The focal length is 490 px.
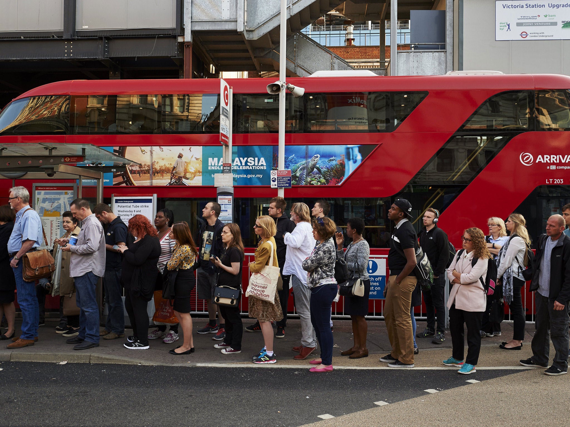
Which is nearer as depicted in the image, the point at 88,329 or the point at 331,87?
the point at 88,329

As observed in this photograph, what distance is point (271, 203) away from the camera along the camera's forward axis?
7199 mm

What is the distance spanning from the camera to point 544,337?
19.7 ft

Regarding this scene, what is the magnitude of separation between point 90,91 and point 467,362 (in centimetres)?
810

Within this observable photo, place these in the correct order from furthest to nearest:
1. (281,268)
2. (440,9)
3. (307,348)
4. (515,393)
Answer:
(440,9) → (281,268) → (307,348) → (515,393)

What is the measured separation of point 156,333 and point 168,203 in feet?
8.79

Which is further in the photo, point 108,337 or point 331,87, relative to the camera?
point 331,87

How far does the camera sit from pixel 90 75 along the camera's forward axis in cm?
1834

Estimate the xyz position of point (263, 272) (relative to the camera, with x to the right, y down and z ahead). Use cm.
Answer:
(-27, 73, 613)

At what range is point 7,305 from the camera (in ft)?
23.1

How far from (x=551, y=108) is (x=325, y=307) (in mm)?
6158

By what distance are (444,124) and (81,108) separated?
6.87 metres

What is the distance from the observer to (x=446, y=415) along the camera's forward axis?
451cm

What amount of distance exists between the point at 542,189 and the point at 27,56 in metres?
14.9

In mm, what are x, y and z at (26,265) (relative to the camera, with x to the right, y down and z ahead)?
(-3560, 722, 6770)

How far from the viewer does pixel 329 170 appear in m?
9.05

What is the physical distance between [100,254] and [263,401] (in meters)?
3.41

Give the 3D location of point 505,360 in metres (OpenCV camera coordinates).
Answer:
(2.88, 1.92, 6.42)

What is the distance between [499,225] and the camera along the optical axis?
7.77 metres

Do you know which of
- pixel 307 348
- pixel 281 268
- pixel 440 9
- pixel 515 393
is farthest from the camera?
pixel 440 9

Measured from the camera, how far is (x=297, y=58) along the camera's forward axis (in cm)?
1608

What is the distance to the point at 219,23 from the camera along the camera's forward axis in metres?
15.1

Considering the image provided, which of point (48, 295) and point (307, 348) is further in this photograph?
point (48, 295)
